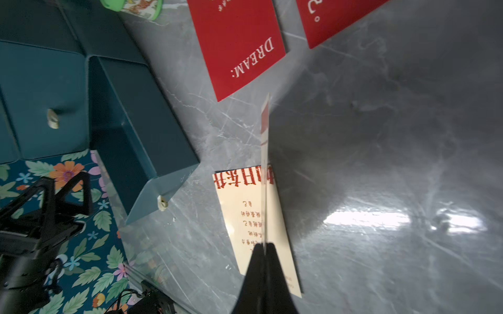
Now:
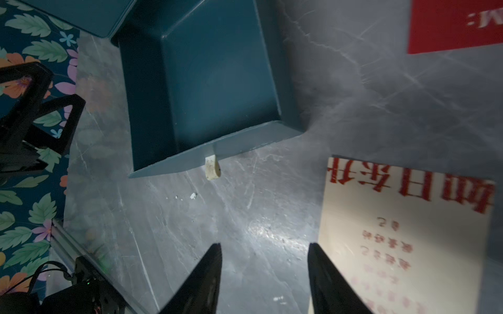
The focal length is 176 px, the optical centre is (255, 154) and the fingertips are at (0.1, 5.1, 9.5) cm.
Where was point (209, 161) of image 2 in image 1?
[159, 199]
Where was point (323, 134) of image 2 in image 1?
[207, 160]
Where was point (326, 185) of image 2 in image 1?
[217, 191]
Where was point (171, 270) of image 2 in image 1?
[182, 271]
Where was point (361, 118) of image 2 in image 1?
[217, 145]
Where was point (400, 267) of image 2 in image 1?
[259, 226]
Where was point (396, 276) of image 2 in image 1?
[260, 232]
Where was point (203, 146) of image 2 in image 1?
[145, 191]
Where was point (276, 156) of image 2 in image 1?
[196, 180]
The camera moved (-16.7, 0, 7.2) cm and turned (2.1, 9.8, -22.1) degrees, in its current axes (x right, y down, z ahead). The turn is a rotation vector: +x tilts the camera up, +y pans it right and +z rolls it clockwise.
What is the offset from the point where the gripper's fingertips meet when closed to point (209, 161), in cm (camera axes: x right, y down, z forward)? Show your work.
Same point in image 1: (159, 199)
Lens distortion: small
Without the rotation = (159, 199) rotated by (-2.1, -9.8, 22.1) degrees = (102, 161)
Shift in x = 102 − 209 = -107 px
Pixels from centre = 102 − 255 = -153 px
Depth = (focal length × move right − pixels from centre × move ahead) / shift = (176 × (-16.7) − (-153) × 7.2) / (-107) = (-2939.2 − (-1101.6)) / (-107) = -1837.6 / (-107) = 17.2 cm
Right of the camera = (x − centre x) × depth / focal length = (209 − 255) × 17.2 / 176 = -4.5 cm
Down from the camera = (y − centre y) × depth / focal length = (161 − 154) × 17.2 / 176 = 0.7 cm
From the fingertips = (right, down, depth) − fingertips = (-4.5, 0.7, 17.2) − (0.1, 5.1, 9.5) = (-4.6, -4.4, 7.7) cm
Would closing now pinch that exact spot? no
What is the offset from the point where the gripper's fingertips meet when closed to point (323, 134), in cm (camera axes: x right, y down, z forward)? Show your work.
Same point in image 1: (207, 160)
Lens distortion: small
Without the rotation = (207, 160) rotated by (-2.1, -9.8, 22.1) degrees = (174, 141)
Shift in x = 174 − 323 = -149 px
Pixels from centre = 174 − 255 = -81 px
Depth = (focal length × move right − pixels from centre × move ahead) / shift = (176 × (-16.7) − (-81) × 7.2) / (-149) = (-2939.2 − (-583.2)) / (-149) = -2356 / (-149) = 15.8 cm
Right of the camera = (x − centre x) × depth / focal length = (323 − 255) × 15.8 / 176 = 6.1 cm
Down from the camera = (y − centre y) × depth / focal length = (134 − 154) × 15.8 / 176 = -1.8 cm
From the fingertips = (right, down, depth) − fingertips = (6.1, -1.8, 15.8) − (0.1, 5.1, 9.5) = (6.0, -6.9, 6.3) cm
Would closing now pinch that exact spot? no
